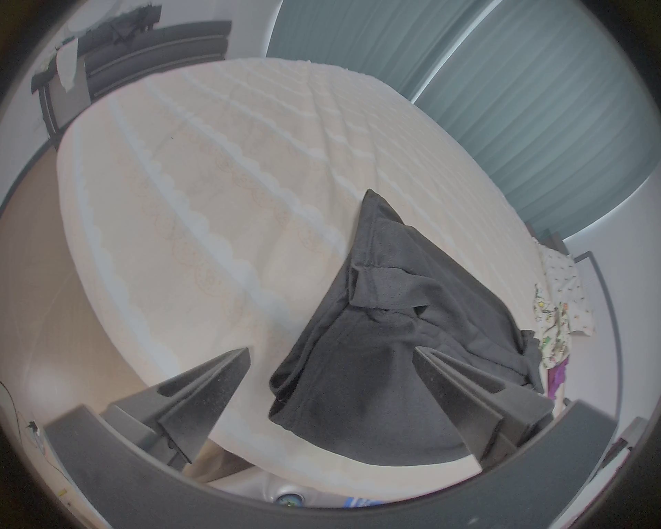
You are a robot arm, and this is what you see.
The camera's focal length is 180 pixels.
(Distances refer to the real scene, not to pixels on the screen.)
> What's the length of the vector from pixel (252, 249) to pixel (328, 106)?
0.338 meters
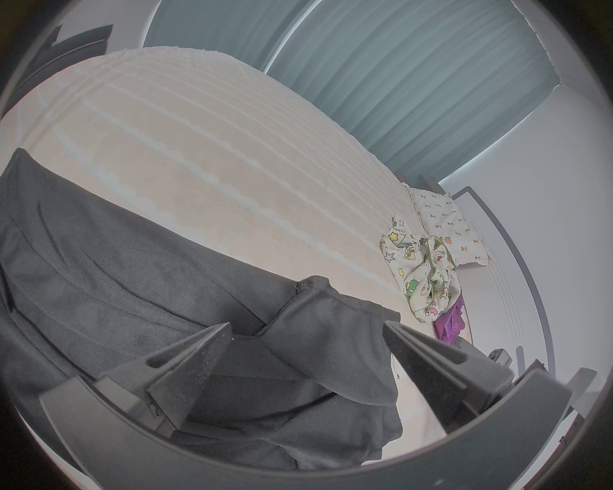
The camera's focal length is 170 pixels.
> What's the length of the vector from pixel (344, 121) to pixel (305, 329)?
1.493 meters
